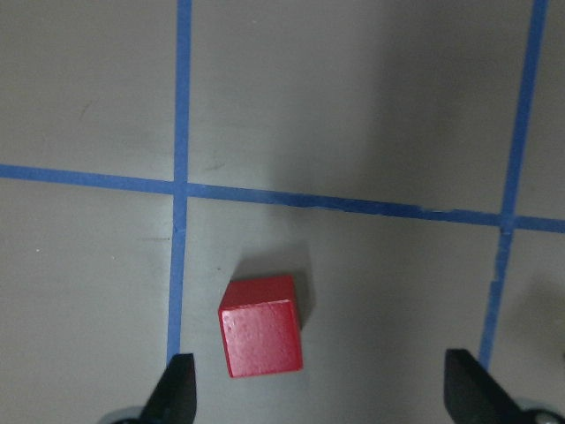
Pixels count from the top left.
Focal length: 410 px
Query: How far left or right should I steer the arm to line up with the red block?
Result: Left by 3.0 centimeters.
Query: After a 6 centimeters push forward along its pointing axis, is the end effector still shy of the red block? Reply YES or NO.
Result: YES.
